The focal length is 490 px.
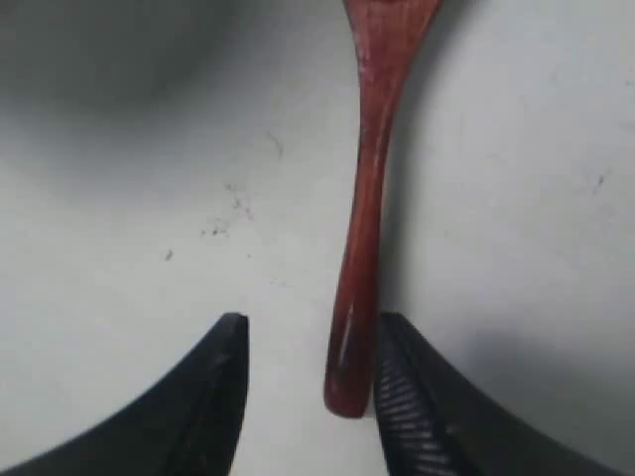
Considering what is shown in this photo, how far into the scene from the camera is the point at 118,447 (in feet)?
0.21

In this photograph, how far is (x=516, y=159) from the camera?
141 mm

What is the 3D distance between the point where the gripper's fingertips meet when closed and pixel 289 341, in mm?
51

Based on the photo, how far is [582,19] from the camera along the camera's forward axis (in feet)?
0.42

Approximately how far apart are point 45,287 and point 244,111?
3.83 inches

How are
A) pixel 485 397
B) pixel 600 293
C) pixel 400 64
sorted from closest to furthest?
1. pixel 485 397
2. pixel 400 64
3. pixel 600 293

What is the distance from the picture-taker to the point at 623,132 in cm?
13.6

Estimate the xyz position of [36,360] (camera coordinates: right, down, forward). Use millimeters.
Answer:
(-105, 54, 185)

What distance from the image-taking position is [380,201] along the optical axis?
144 mm

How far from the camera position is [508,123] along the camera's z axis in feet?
0.46

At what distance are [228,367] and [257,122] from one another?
7.9cm

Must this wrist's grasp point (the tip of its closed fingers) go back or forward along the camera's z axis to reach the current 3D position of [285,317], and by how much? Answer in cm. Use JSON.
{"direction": "forward", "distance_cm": 4.6}

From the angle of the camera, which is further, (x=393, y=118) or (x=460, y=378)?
(x=393, y=118)

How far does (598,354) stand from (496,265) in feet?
0.15

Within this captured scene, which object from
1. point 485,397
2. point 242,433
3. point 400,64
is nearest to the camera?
point 485,397

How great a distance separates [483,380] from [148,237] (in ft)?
0.40

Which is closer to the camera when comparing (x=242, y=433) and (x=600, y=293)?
(x=600, y=293)

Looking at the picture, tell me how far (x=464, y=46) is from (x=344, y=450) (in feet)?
0.47

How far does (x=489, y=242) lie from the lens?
0.492 ft

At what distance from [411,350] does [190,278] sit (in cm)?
9.3

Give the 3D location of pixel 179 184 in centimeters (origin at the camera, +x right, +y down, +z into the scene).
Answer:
(-4.4, -1.0, 15.6)

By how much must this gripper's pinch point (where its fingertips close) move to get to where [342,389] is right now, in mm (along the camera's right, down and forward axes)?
(9, 25, 41)

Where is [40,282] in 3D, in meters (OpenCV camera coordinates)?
(-0.097, 0.023, 0.174)

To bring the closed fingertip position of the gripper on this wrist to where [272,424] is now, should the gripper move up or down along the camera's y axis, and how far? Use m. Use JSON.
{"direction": "down", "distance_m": 0.044}

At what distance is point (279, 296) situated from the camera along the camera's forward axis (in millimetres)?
164

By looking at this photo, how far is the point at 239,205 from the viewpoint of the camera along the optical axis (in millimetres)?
156
